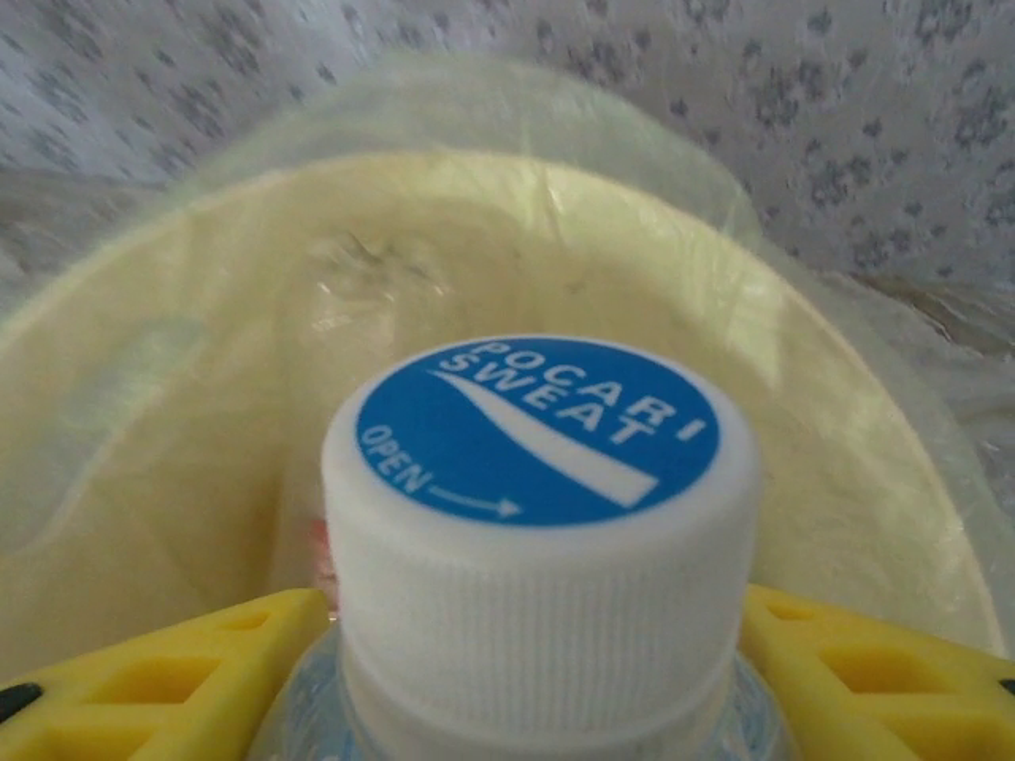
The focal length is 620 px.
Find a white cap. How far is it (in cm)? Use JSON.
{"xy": [541, 498], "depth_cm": 5.4}
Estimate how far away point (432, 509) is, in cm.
5.3
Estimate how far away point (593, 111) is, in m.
0.179
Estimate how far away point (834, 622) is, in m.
0.075
